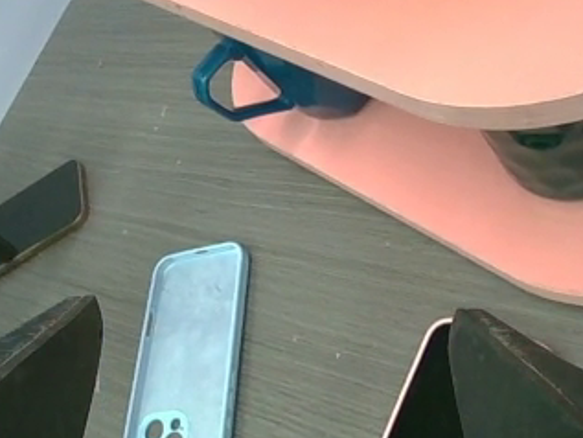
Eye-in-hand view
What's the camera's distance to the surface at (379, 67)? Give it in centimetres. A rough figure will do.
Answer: Roughly 27 cm.
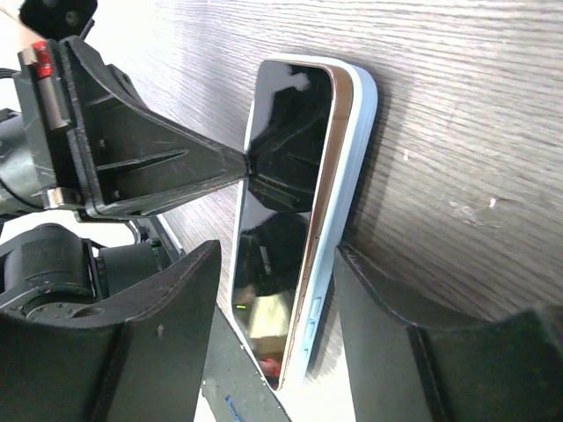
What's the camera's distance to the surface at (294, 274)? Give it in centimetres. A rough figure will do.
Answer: Roughly 16 cm.
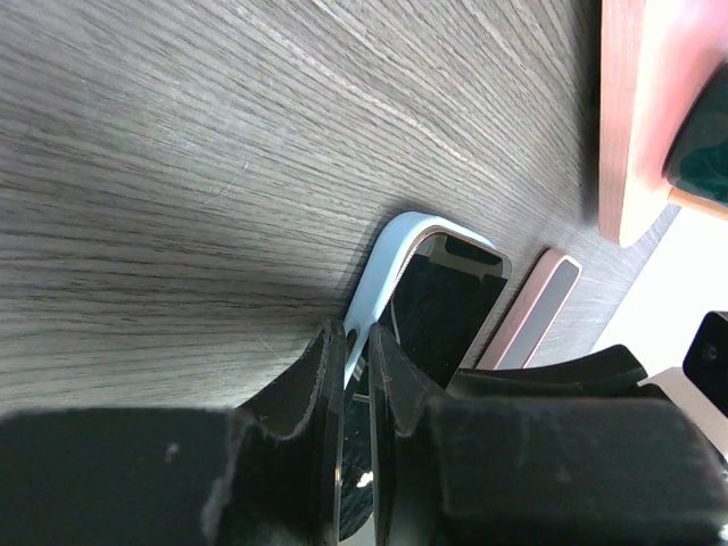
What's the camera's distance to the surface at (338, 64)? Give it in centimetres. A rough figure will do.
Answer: Roughly 10 cm.
